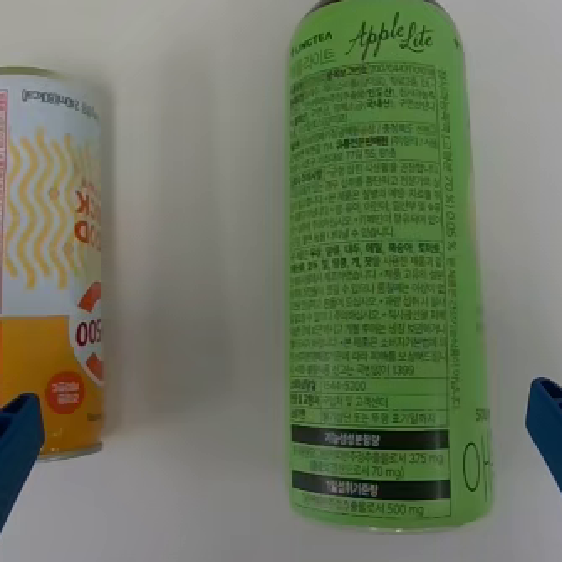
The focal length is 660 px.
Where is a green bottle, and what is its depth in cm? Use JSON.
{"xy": [378, 240], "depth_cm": 19.0}
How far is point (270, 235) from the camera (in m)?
0.258
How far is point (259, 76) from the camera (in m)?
0.273
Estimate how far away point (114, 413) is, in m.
0.248
